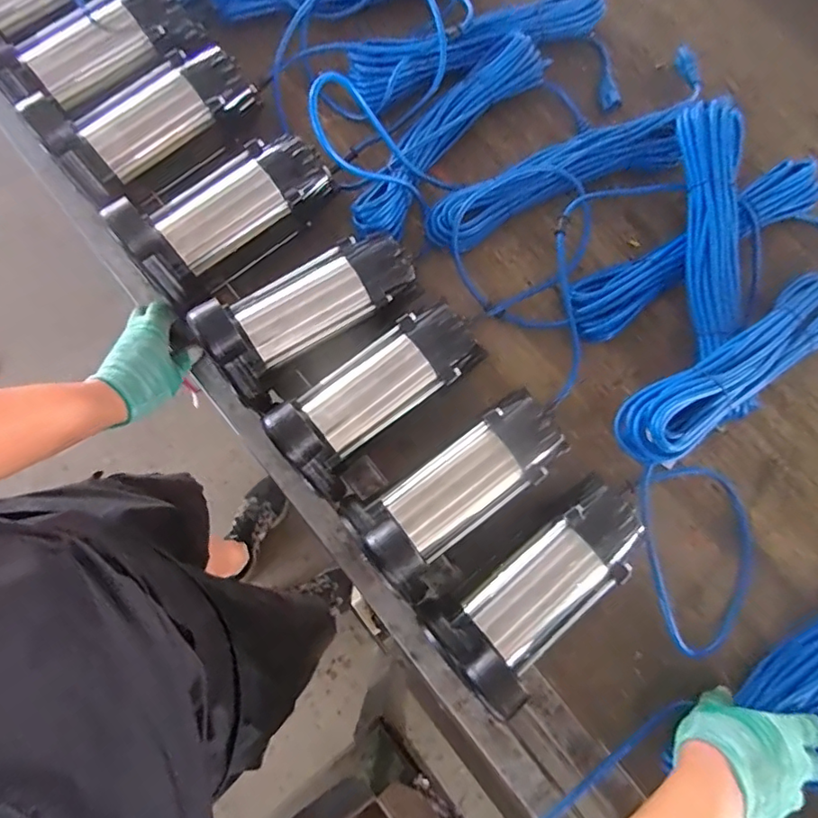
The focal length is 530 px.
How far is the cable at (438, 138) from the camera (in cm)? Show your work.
Edges: (532, 41), (358, 235)
Physical size ~ 32.7 cm
Size in the image = sqrt((532 - 358)**2 + (235 - 41)**2) = 261 px
Distance = focal length * physical size / size in the image = 530 * 32.7 / 261 = 66.4 cm
